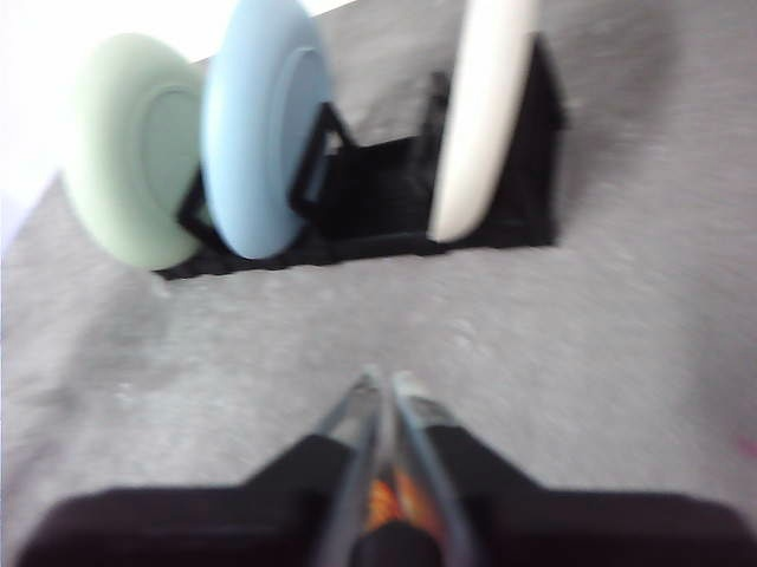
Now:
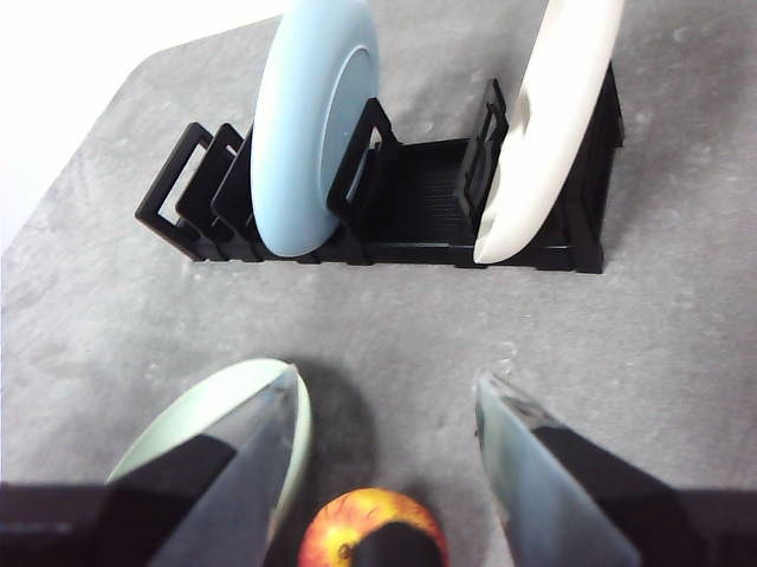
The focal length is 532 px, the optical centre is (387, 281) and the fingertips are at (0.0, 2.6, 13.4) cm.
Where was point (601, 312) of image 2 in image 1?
[550, 283]
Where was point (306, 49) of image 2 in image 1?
[249, 47]
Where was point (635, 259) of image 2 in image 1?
[579, 231]
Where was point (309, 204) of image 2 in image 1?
[268, 205]
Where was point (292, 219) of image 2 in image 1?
[251, 216]
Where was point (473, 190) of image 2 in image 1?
[427, 178]
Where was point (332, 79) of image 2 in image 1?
[277, 78]
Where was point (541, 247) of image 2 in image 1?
[495, 227]
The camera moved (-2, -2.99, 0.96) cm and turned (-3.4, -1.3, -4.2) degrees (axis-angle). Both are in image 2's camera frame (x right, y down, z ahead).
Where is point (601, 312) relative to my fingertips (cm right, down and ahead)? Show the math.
In image 1: (550, 283)
Lens distortion: small
Without the rotation = (550, 283) rotated by (3.4, 1.3, 4.2) degrees = (564, 264)
Shift in y = 264 - 312 = -48 px
Pixels from centre = 264 - 281 = -17 px
Depth = (focal length * move down - pixels from centre * move ahead) / shift = (532 * (-2.99) - (-17) * 0.96) / (-48) = (-1590.68 - (-16.32)) / (-48) = -1574.36 / (-48) = 32.8 cm
Right of the camera = (x - centre x) * depth / focal length = (601 - 387) * 32.8 / 532 = 13.2 cm
Down from the camera = (y - centre y) * depth / focal length = (312 - 281) * 32.8 / 532 = 1.9 cm
Offset = (right, down, depth) - fingertips = (13.2, 1.9, 32.8) - (0.0, 2.6, 13.4) = (13.2, -0.7, 19.4) cm
Would the fingertips close on that exact spot? no
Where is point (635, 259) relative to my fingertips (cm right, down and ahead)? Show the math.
In image 1: (579, 231)
Lens distortion: small
Without the rotation = (579, 231) rotated by (3.4, 1.3, 4.2) degrees = (598, 213)
Shift in y = 213 - 259 = -46 px
Pixels from centre = 213 - 281 = -68 px
Depth = (focal length * move down - pixels from centre * move ahead) / shift = (532 * (-2.99) - (-68) * 0.96) / (-46) = (-1590.68 - (-65.28)) / (-46) = -1525.4 / (-46) = 33.2 cm
Right of the camera = (x - centre x) * depth / focal length = (635 - 387) * 33.2 / 532 = 15.5 cm
Down from the camera = (y - centre y) * depth / focal length = (259 - 281) * 33.2 / 532 = -1.4 cm
Offset = (right, down, depth) - fingertips = (15.5, -1.4, 33.2) - (0.0, 2.6, 13.4) = (15.5, -4.0, 19.8) cm
Would the fingertips close on that exact spot? no
